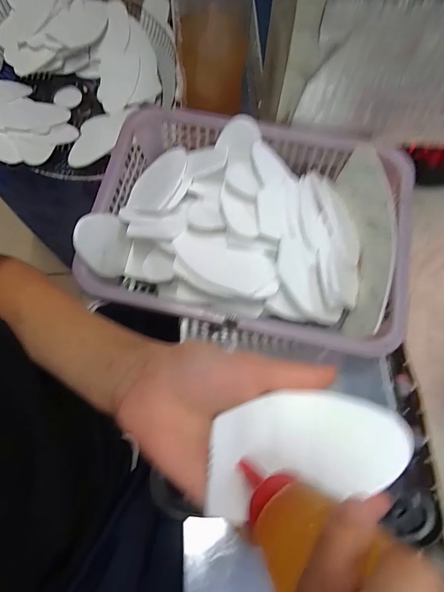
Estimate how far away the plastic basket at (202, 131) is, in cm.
39.7
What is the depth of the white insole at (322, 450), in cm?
21.1
